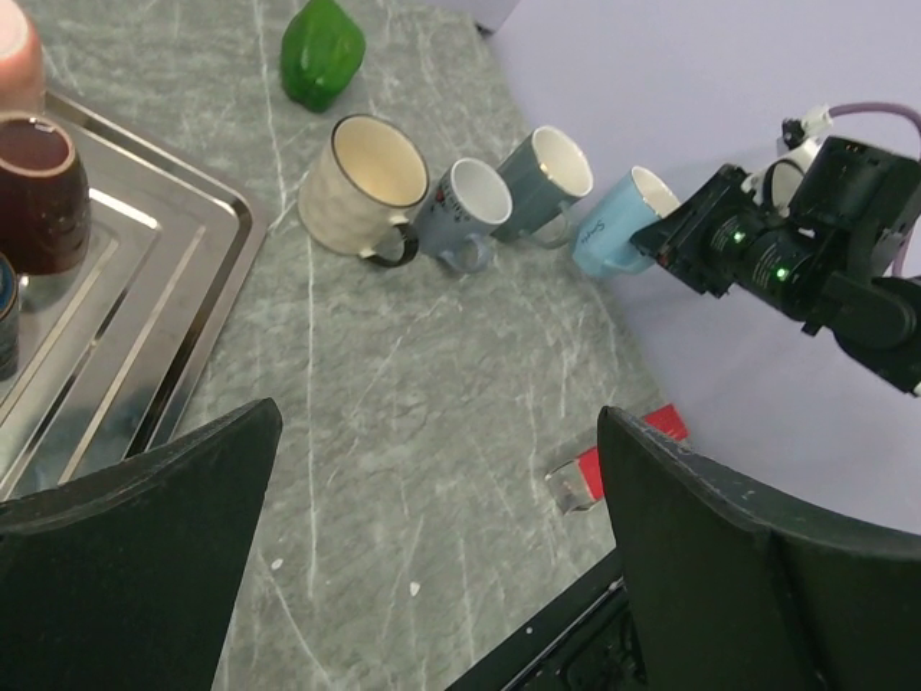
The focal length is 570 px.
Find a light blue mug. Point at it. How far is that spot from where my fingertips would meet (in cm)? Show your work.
Where the fingertips would meet: pixel (436, 416), depth ≈ 14.9 cm
Light blue mug: pixel (641, 200), depth ≈ 55.4 cm
Forward = object depth − fingertip depth = 55.4 − 14.9 = 40.5 cm
Right of the fingertips ≈ 18.6 cm
Down from the fingertips ≈ -16.4 cm
Distance = √(forward² + right² + down²) = √(40.5² + 18.6² + (-16.4)²) = 47.5 cm
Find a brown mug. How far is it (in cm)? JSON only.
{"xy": [43, 176], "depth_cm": 29.7}
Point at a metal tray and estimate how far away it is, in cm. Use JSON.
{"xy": [120, 331], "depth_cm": 37.1}
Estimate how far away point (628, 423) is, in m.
0.12
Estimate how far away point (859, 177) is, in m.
0.36
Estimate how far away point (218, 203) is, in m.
0.45
